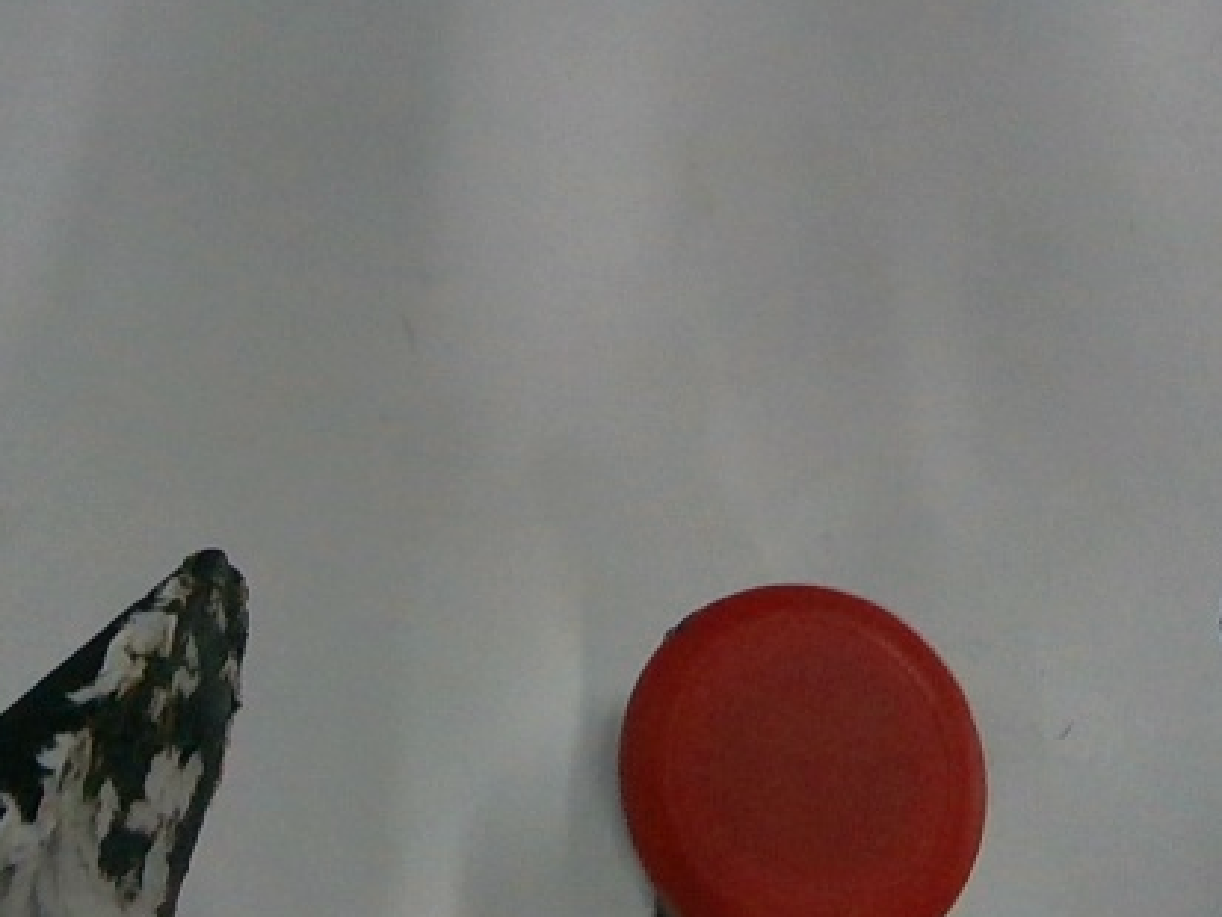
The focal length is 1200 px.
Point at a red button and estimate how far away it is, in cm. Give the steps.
Pixel: (803, 776)
Edge pixels: (619, 782), (986, 782)
Span in pixels = 986 - 619 = 367 px
True span ≈ 3.9 cm
Distance from the camera = focal length × true span / span in pixels = 1200 × 3.9 / 367 = 12.8 cm
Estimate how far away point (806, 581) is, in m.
0.209
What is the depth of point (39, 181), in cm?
24.9
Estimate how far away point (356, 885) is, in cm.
18.6
